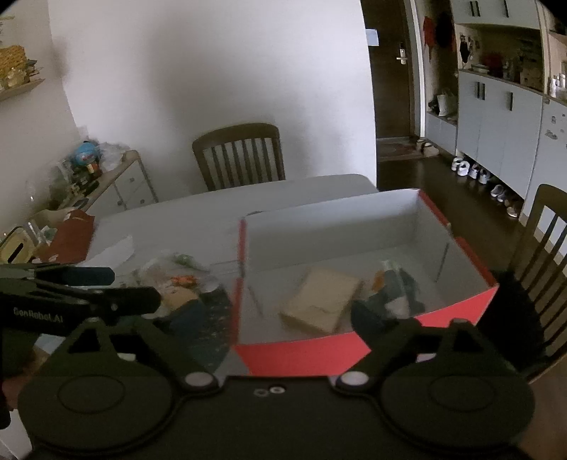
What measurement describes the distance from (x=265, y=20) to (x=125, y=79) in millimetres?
757

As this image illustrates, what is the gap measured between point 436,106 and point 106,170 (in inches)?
119.56

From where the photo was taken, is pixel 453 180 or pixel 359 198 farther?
pixel 453 180

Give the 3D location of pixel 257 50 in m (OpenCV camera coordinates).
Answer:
(-0.098, -0.894, 0.988)

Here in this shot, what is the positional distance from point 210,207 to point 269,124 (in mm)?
774

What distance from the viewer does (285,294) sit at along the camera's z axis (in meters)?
0.394

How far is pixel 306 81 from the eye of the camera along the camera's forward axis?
3.580 ft

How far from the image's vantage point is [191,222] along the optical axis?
0.611 meters

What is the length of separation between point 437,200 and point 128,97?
2.180 m

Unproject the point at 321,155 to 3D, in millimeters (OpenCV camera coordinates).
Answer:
(233, -463, 1338)

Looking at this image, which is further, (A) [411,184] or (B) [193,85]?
(A) [411,184]

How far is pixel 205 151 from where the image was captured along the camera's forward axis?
4.227 ft

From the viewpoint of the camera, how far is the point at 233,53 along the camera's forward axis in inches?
38.95

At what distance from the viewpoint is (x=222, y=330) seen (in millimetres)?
363

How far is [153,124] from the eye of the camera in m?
1.177

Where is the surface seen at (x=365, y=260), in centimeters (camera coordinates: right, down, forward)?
(14.3, 3.0, 41.7)

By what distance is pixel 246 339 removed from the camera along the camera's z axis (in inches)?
13.56

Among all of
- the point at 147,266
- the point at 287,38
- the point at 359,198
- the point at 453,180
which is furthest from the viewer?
the point at 453,180

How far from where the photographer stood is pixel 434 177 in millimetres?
2030

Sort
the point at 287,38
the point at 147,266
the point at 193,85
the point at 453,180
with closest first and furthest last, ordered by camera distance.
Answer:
1. the point at 147,266
2. the point at 287,38
3. the point at 193,85
4. the point at 453,180

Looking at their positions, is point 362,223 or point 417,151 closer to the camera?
point 362,223

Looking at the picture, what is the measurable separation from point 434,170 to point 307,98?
167.8cm

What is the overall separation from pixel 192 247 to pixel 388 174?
212.1cm
